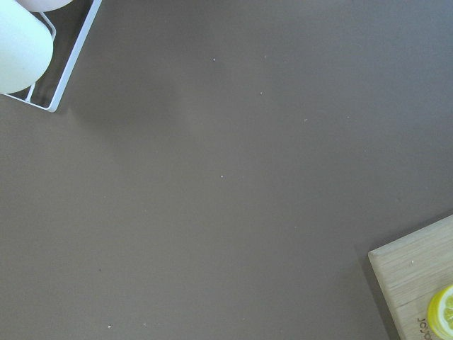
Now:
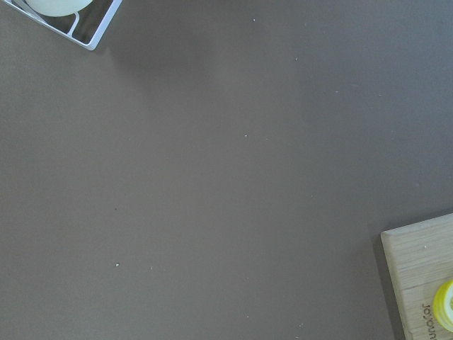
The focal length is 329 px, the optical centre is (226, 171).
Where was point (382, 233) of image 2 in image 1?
[369, 253]
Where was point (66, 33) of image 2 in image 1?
[24, 100]
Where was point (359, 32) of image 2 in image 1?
[319, 57]
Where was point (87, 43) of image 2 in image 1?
[47, 106]
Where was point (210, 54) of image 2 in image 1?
[175, 100]
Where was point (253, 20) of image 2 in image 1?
[213, 59]
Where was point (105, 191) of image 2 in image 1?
[86, 254]
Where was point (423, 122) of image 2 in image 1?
[394, 137]
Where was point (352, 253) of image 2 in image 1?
[343, 278]
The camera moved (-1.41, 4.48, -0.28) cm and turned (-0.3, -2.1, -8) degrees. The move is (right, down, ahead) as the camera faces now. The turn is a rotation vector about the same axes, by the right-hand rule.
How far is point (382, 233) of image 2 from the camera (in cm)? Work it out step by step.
Match in image 1: (369, 253)
Lens distortion: small
Without the rotation = (369, 253) rotated by (0.3, 2.1, 8) degrees = (370, 273)
Shift in y = 273 - 233 = 40 px
Pixels from centre = 273 - 171 = 102 px
Depth = (focal length × move down - pixels from centre × move ahead) / shift = (329 × 4.48 - 102 × (-0.28)) / 40 = (1473.92 - (-28.56)) / 40 = 1502.48 / 40 = 37.6 cm
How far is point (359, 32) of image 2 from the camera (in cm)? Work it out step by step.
Match in image 1: (319, 57)
Lens distortion: small
Without the rotation = (319, 57) rotated by (0.3, 2.1, 8) degrees = (348, 69)
Shift in y = 69 - 32 = 37 px
Pixels from centre = 69 - 171 = -102 px
Depth = (focal length × move down - pixels from centre × move ahead) / shift = (329 × 4.48 - (-102) × (-0.28)) / 37 = (1473.92 - 28.56) / 37 = 1445.36 / 37 = 39.1 cm
